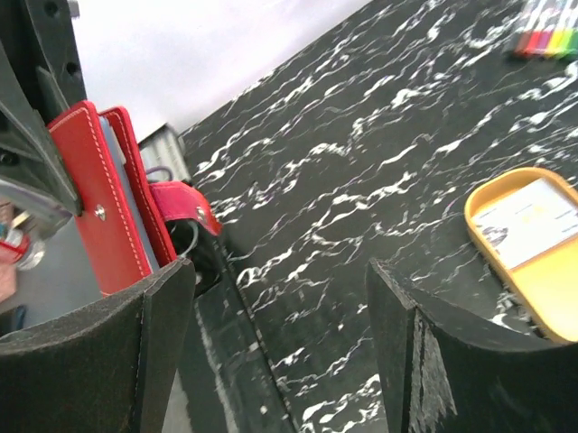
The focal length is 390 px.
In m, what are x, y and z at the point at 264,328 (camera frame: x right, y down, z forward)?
(-0.032, 0.144, 0.501)

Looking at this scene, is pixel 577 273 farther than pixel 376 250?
No

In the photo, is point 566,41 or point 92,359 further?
point 566,41

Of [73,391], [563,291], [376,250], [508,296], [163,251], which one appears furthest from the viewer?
[376,250]

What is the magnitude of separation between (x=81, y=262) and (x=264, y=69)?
19.82 inches

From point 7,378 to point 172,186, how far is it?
0.149 metres

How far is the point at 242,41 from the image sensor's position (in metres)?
0.754

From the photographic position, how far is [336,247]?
20.26 inches

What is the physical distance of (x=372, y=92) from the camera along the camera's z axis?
0.626 meters

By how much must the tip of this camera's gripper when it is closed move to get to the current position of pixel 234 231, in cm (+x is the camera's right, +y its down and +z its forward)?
(-7.9, 0.4, 45.5)

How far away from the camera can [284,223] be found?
0.571m

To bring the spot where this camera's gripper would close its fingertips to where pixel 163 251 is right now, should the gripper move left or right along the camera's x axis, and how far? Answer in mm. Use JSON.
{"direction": "left", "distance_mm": 61}

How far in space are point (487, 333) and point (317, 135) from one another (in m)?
0.578

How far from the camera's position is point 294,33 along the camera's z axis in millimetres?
770

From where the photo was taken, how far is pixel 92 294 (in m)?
0.672

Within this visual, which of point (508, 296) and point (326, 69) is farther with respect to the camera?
point (326, 69)

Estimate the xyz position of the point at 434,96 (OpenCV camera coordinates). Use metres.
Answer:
(0.215, -0.177, 0.571)

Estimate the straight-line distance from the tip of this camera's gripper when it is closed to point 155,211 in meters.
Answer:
0.080

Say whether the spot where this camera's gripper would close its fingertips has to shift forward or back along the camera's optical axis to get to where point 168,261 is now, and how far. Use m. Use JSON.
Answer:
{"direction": "forward", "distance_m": 0.054}

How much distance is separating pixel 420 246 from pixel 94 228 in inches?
14.46

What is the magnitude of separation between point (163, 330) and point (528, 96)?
561 millimetres

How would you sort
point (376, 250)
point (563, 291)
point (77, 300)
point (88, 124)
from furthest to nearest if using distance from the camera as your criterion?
point (77, 300), point (376, 250), point (563, 291), point (88, 124)

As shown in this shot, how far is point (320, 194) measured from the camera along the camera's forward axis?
1.866 ft

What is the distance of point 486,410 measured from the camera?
0.193 feet

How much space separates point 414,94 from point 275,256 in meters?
0.322

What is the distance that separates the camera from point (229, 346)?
0.510 m

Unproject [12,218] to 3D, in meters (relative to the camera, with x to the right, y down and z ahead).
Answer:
(-0.572, 0.005, 0.816)
